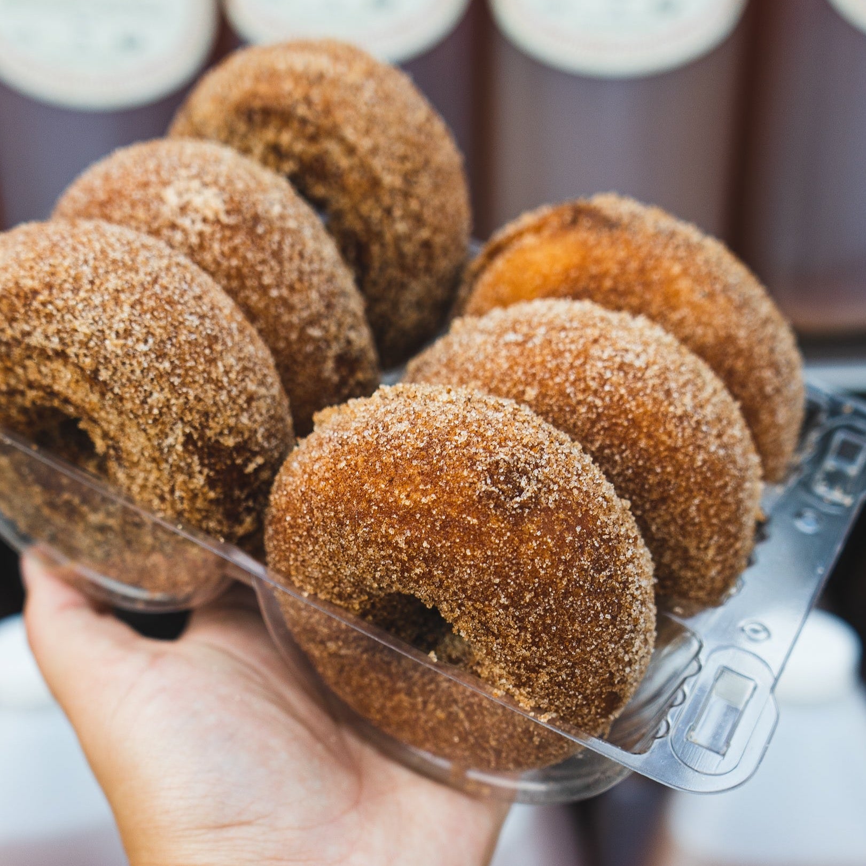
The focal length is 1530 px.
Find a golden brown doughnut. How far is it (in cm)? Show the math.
Pixel: (463, 560)
Endpoints: (302, 442), (638, 681)
Apparent size = √((638 - 302)² + (681 - 442)²) = 412 px
Physical size ≈ 8.3 cm
Depth = focal length × physical size / apparent size = 1530 × 8.3 / 412 = 30.8 cm
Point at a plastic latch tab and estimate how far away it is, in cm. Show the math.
Pixel: (722, 710)
Endpoints: (694, 770), (751, 652)
Apparent size = √((751 - 694)² + (770 - 652)²) = 131 px
Physical size ≈ 2.8 cm
Depth = focal length × physical size / apparent size = 1530 × 2.8 / 131 = 32.7 cm
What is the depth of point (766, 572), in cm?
36.3
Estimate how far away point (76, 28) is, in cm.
46.1
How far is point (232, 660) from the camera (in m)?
0.372
